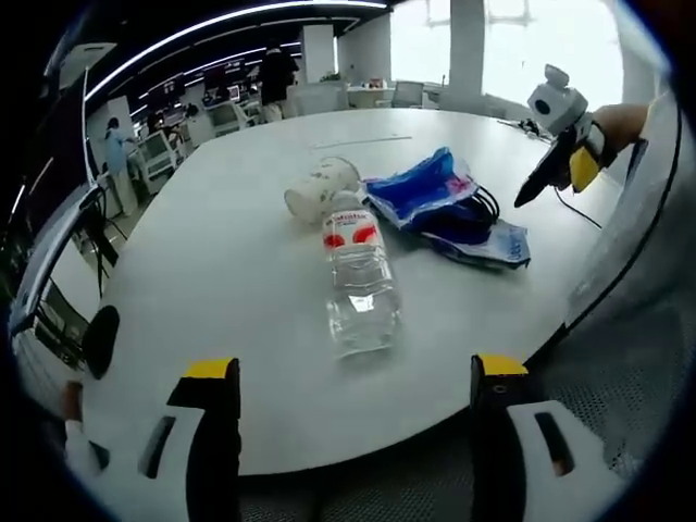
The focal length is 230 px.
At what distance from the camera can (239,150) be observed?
61.8cm

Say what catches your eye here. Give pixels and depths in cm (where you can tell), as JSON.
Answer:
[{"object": "tipped paper cup", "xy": [319, 187], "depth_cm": 26.4}, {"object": "clear plastic bottle", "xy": [359, 277]}, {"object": "white counter", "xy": [218, 250], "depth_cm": 27.6}, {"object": "blue plastic bag", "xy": [426, 187], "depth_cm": 26.0}]

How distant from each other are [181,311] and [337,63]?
20.797ft

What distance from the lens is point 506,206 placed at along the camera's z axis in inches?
13.17

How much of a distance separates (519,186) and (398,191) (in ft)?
1.168

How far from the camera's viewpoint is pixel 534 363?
15.3cm

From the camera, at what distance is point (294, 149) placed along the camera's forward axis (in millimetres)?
550

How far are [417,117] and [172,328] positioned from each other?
107.3 cm

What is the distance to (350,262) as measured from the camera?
0.607 feet

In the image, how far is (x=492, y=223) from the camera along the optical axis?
0.861ft

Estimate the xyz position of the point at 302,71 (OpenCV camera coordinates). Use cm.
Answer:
(-126.0, -446.1, 401.4)

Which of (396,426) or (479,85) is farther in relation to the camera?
(479,85)

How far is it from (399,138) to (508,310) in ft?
1.845

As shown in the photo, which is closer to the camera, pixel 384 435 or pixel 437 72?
pixel 384 435

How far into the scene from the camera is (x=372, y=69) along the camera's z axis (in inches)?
146.40

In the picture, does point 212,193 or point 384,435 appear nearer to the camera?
point 384,435

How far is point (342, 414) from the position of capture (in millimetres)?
142

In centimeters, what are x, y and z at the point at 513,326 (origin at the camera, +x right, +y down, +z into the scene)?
(15.8, 6.8, 18.2)
